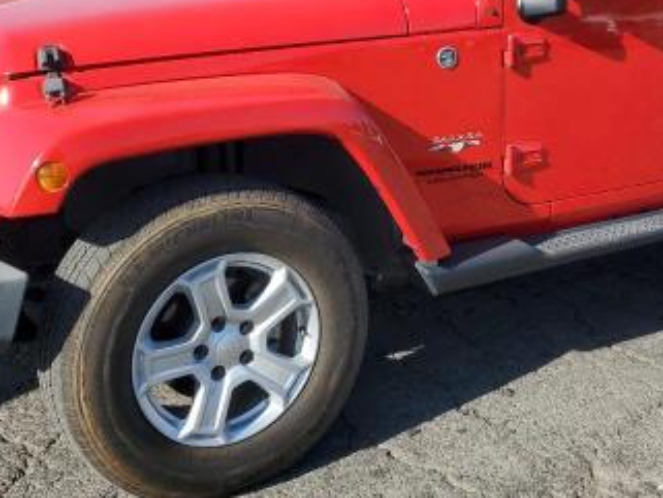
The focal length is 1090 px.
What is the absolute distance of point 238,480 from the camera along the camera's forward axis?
3.11 metres

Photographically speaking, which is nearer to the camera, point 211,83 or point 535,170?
point 211,83

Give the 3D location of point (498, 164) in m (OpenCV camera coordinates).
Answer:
(0.53, -0.27, 3.43)

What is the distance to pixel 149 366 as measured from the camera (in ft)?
9.79

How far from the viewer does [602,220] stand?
3.75 meters

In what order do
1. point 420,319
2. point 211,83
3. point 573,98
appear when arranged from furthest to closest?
point 420,319
point 573,98
point 211,83

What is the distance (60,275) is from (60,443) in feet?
2.49

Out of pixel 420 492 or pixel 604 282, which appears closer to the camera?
pixel 420 492

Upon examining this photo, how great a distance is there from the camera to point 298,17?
307 centimetres

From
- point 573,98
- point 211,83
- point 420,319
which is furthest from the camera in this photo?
point 420,319

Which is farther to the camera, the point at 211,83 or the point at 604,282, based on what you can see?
the point at 604,282

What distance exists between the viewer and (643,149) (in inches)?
146

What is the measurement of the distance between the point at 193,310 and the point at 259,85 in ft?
2.10

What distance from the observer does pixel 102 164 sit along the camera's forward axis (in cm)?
278

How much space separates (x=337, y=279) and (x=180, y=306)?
1.44ft

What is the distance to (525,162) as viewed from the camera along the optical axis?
3467 mm

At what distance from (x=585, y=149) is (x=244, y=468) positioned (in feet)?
4.94

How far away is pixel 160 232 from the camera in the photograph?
2851 millimetres

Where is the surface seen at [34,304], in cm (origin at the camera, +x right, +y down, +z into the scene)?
(-82, 15, 316)

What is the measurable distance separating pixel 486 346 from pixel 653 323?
2.36ft

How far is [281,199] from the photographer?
9.78 feet

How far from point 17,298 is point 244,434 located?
0.74 m

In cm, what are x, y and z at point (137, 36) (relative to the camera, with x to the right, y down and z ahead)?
(-51, -57, 292)
